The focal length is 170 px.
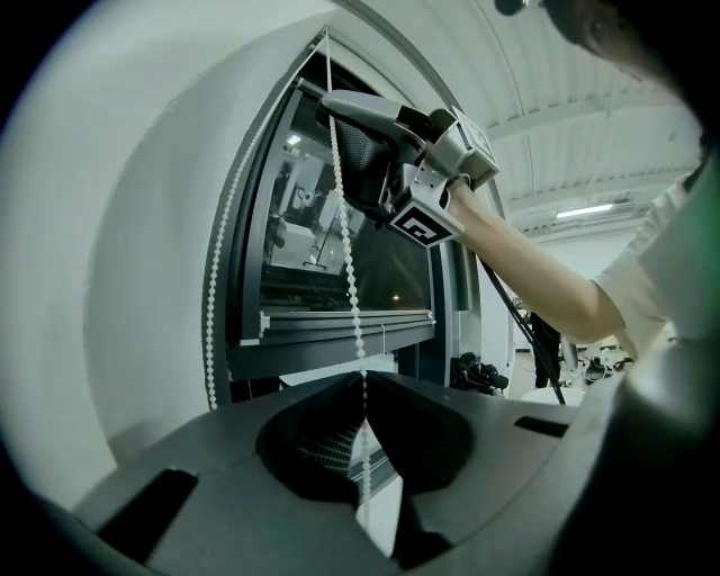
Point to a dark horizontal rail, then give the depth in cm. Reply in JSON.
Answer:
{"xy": [349, 323], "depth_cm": 39.0}

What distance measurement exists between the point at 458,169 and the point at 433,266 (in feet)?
1.844

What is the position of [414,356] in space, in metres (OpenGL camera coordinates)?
(0.232, -0.286, -0.666)

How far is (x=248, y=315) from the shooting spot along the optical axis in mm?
250

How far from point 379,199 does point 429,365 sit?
2.254 ft

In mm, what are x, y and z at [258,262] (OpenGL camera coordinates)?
(-178, 45, -270)

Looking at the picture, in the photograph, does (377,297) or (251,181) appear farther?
(377,297)

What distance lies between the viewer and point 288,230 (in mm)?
331

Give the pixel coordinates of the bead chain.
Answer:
[344, 235]

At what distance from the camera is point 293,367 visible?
0.290m

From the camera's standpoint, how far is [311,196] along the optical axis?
1.221 ft

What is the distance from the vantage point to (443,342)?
0.605m

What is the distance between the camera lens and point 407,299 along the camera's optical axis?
0.559m

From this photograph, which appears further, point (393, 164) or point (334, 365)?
point (334, 365)

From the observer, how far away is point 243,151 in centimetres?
21.4

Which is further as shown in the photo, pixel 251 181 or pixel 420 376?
pixel 420 376

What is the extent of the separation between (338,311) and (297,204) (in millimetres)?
262

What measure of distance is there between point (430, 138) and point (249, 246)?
0.302 metres

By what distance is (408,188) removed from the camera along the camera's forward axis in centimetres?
11.8
